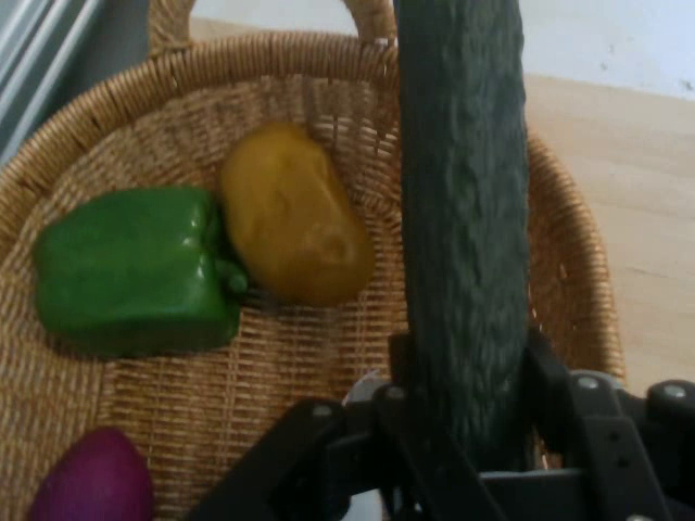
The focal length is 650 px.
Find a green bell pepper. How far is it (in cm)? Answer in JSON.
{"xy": [137, 272], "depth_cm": 26.6}
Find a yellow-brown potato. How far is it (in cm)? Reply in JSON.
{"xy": [293, 217], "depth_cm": 27.6}
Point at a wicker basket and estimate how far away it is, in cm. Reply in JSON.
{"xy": [293, 64], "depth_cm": 29.3}
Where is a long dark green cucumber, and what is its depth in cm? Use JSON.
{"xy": [465, 206], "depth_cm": 14.5}
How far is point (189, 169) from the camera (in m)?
0.32
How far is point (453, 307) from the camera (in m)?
0.15
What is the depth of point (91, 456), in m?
0.26
